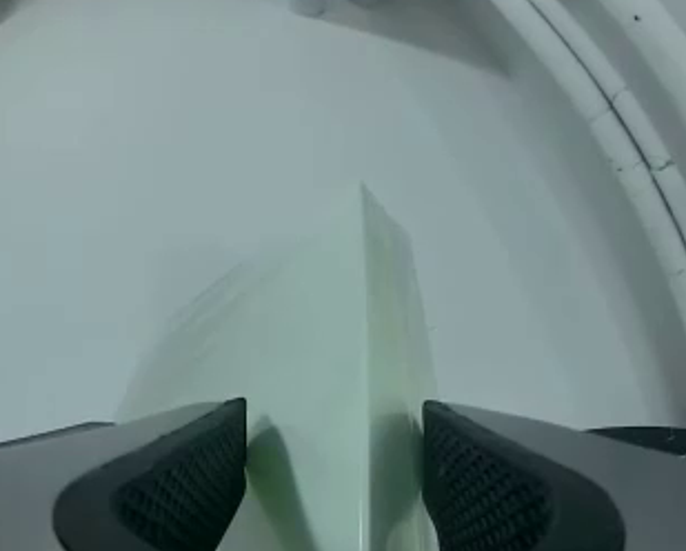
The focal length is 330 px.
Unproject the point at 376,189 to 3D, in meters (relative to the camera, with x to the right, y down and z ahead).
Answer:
(0.078, -0.197, 0.753)

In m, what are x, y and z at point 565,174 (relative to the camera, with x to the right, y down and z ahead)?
(0.634, -0.276, 0.829)

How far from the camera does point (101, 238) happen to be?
0.649 m

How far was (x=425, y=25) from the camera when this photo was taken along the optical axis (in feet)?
2.839

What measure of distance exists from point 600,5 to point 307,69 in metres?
0.695

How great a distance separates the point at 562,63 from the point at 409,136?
0.387 meters

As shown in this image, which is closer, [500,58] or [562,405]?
[562,405]

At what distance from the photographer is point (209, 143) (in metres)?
0.716

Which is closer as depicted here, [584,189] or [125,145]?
[125,145]

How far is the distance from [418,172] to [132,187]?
67.8 centimetres

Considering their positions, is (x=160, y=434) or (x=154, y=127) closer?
(x=160, y=434)

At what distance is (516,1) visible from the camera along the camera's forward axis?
53.0cm

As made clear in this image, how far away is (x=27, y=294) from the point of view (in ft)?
1.960

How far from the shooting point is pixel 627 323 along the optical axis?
2.539 ft

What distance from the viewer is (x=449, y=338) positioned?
2.346 feet

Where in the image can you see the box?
[327, 394]

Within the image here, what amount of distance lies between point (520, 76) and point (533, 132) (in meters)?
0.179

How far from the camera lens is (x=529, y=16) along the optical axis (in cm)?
52.7
